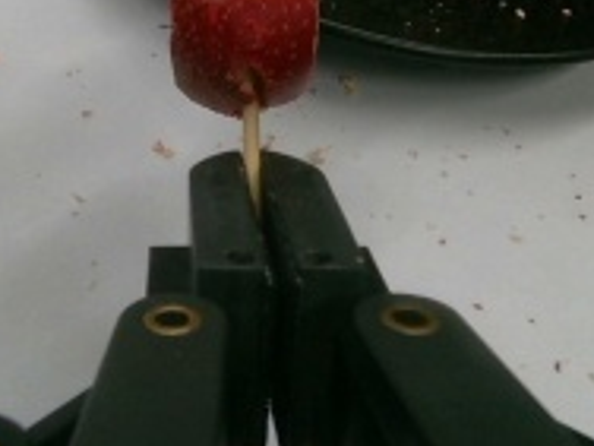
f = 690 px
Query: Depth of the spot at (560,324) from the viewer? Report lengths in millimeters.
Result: around 164 mm
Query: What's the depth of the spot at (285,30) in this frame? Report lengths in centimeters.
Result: around 8.0 cm
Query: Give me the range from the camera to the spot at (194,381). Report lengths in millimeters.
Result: around 63 mm
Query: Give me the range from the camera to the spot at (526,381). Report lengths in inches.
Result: around 6.1 in
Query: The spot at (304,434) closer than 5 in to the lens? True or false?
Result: true
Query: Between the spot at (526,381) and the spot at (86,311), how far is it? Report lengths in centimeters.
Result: around 9.2 cm
